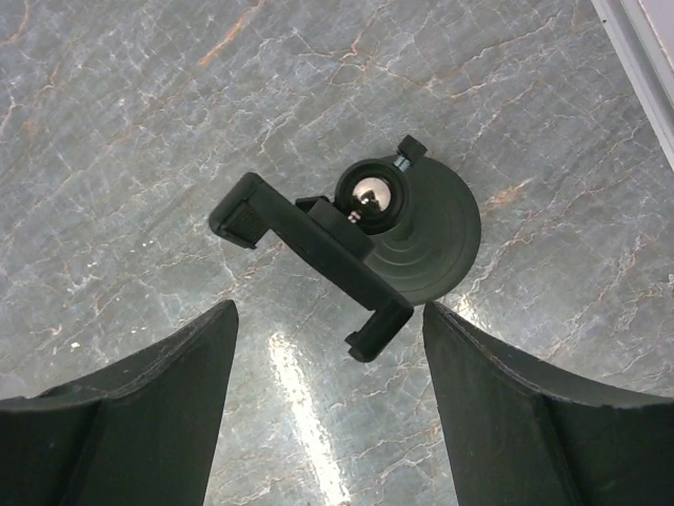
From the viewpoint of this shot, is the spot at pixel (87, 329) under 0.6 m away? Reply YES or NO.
YES.
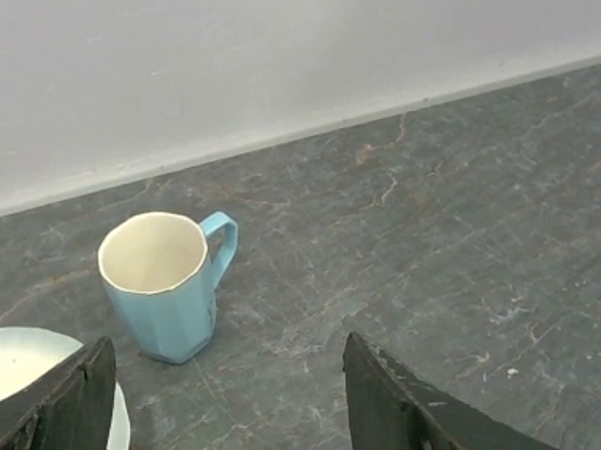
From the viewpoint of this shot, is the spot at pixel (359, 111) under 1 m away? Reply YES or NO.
YES.
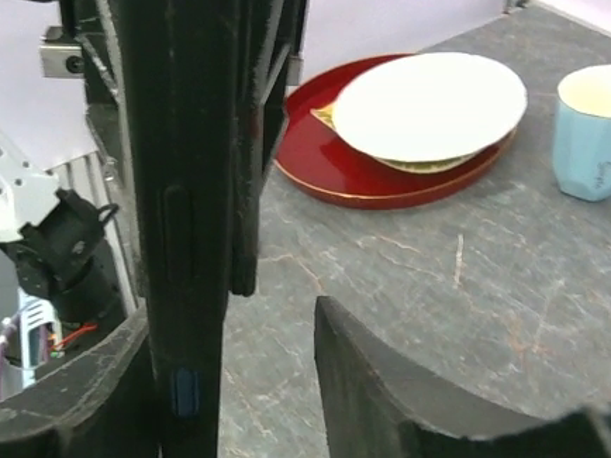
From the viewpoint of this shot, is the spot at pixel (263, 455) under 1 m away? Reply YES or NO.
YES.
